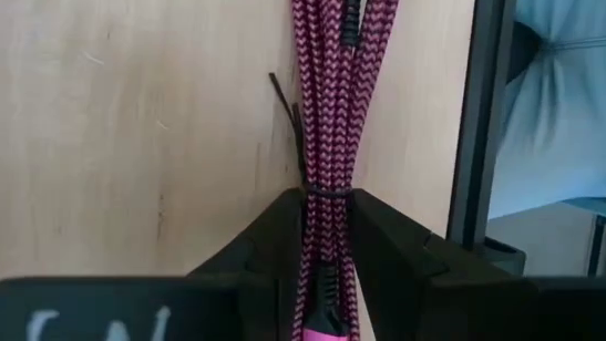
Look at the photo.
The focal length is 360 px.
Question: What is the depth gap between the gripper fingertips and the black frame rail at 485,97, along the approach direction only?
Answer: 3.8 cm in the pointing direction.

Question: left or right of the jaws: the black frame rail at 485,97
Answer: Right for the black frame rail at 485,97.

Question: In the wrist image, what vertical offset does the black frame rail at 485,97 have from the end effector's pointing axis?
Answer: The black frame rail at 485,97 is 2.6 cm up.

